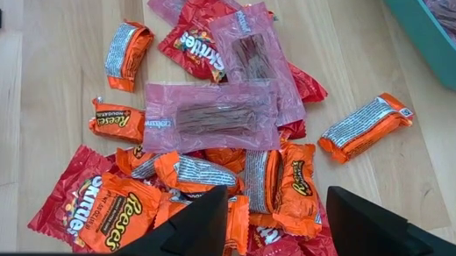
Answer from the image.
Prompt: In image terms, is the orange candy wrapper at (384,116) left of the end effector?
Response: no

Prompt: gripper axis vs the pink wrapper at (214,116): inside 2.3 cm?
Response: no

Prompt: Tell me the along-axis distance from the gripper's tips to the pink wrapper at (214,116). Tell me briefly.
Response: 13.0 cm more.

Prompt: Quick one: depth of the orange candy wrapper at (384,116)? Answer in a sentence.
Response: That's 22.4 cm.

